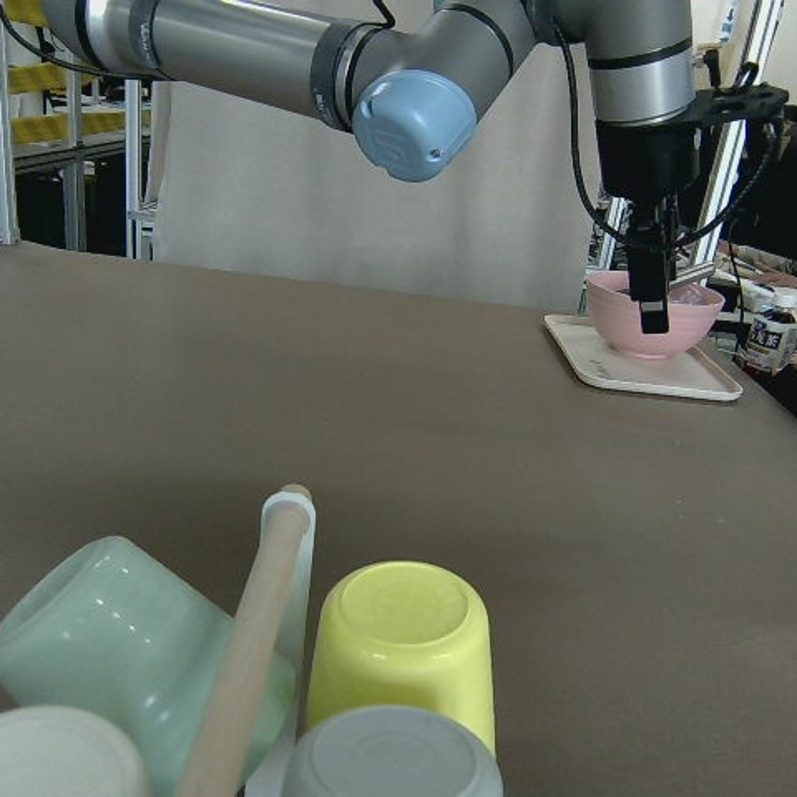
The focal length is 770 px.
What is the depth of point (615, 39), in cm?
53.1
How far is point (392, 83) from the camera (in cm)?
53.5
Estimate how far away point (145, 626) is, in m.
0.244
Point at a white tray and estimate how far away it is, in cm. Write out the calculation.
Pixel: (689, 374)
Opposite edges: (558, 343), (741, 393)
Apparent size = sqrt((741 - 558)^2 + (393 - 343)^2) = 190 px
True size ≈ 25.7 cm
Depth = focal length * true size / apparent size = 770 * 25.7 / 190 = 104.2 cm
